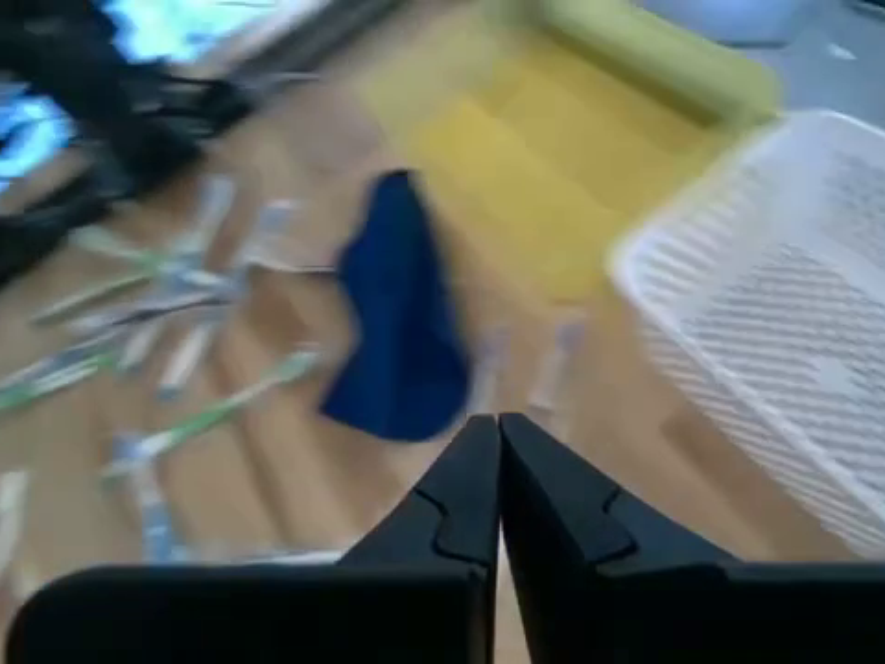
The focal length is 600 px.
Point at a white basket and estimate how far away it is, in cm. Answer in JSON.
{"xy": [825, 275], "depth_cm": 34.8}
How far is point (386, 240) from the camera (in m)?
0.41
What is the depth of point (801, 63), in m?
1.53
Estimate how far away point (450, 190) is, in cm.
47.8
